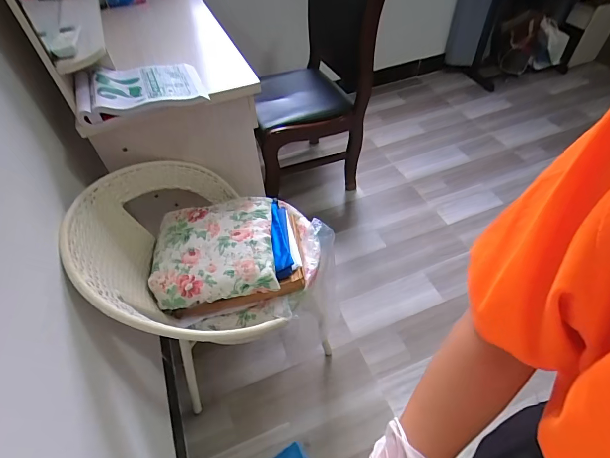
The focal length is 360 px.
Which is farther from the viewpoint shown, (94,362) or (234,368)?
(234,368)

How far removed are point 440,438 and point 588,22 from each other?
241.5 cm

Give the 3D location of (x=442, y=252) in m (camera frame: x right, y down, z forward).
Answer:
(0.537, 0.090, 1.392)

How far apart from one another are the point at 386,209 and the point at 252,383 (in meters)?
0.880

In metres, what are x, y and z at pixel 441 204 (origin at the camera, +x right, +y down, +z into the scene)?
(0.593, -0.107, 1.548)

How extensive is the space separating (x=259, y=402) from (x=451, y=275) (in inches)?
31.67

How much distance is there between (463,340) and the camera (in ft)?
1.049

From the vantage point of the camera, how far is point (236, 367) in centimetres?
112.5

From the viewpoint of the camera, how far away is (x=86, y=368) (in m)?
0.733

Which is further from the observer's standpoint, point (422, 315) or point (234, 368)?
point (422, 315)

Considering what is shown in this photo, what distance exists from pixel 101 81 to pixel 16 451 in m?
0.775

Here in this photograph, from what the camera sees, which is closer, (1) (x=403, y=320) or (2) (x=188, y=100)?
(2) (x=188, y=100)

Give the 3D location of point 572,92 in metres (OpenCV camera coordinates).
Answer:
(1.391, -0.711, 1.853)

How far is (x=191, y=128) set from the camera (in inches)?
33.83

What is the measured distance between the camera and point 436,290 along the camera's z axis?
1.293 m

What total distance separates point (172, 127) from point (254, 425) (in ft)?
2.797

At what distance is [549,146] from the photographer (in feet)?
5.508

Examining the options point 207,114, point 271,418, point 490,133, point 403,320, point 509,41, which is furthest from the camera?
point 509,41

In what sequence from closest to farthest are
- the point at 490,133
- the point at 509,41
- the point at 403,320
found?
the point at 403,320 < the point at 490,133 < the point at 509,41

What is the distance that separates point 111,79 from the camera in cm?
81.5

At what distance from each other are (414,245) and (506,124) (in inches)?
36.00

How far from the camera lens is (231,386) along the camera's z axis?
43.60 inches

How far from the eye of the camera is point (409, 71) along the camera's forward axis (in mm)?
2060
